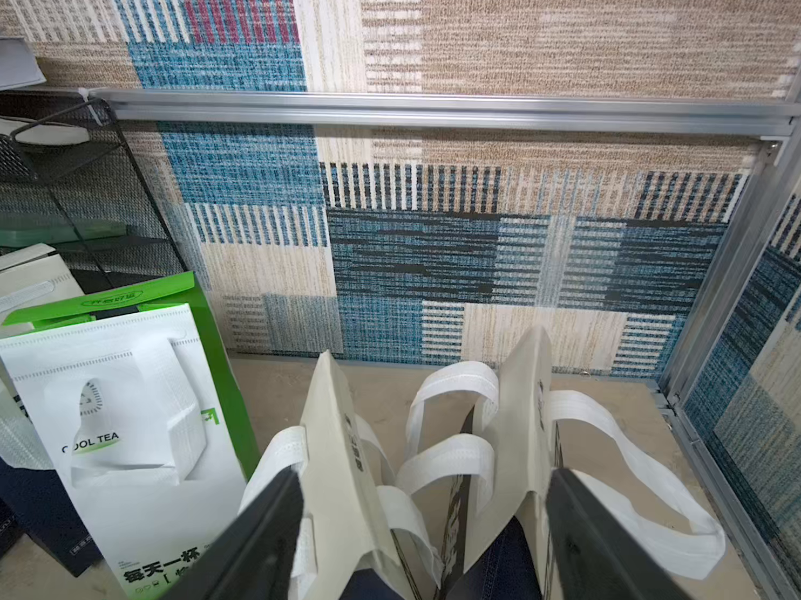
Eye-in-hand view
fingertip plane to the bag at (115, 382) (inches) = 6.1
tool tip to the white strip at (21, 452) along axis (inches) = 6.0
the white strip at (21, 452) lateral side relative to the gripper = left
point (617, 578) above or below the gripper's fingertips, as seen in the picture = below
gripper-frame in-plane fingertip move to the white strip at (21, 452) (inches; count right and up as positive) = (-13.5, -6.5)
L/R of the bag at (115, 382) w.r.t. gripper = left
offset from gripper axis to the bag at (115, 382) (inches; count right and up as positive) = (-9.4, -3.8)
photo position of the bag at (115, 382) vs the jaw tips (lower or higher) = higher
